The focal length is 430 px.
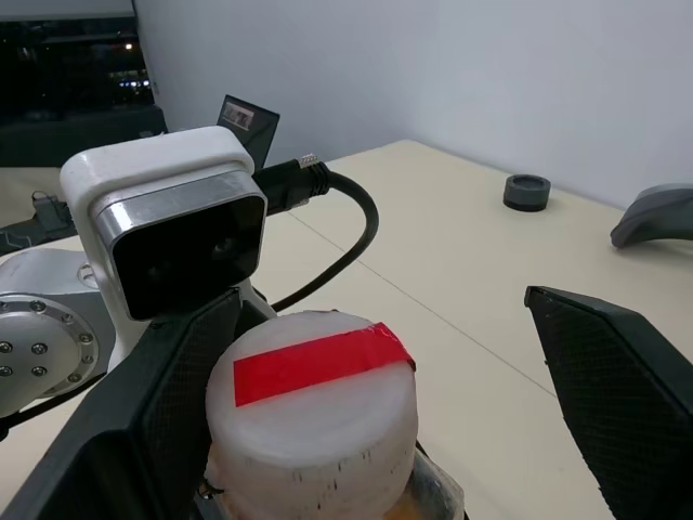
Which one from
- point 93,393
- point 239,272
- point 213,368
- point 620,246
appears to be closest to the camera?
point 93,393

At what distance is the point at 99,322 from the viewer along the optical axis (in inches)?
7.38

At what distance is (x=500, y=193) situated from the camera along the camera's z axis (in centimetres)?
65.7

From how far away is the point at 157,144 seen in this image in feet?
0.349

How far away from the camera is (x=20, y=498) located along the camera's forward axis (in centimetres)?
5.2

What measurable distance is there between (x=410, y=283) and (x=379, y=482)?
1.328 ft

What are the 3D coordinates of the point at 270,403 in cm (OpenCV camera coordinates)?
(-1.3, 2.7, 7.8)

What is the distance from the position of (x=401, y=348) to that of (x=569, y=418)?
36 mm

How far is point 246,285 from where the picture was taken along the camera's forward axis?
0.143 m

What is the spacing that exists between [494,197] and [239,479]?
0.642 metres

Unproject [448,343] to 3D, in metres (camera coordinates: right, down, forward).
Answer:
(0.102, 0.079, 0.394)

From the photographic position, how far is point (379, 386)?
81 mm

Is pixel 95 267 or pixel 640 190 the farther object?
pixel 640 190

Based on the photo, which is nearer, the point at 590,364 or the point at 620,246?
the point at 590,364

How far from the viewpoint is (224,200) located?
10.4cm

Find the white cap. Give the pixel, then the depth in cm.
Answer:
(314, 401), 7.8 cm

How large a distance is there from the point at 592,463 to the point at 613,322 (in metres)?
0.026

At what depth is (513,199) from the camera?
0.606 metres
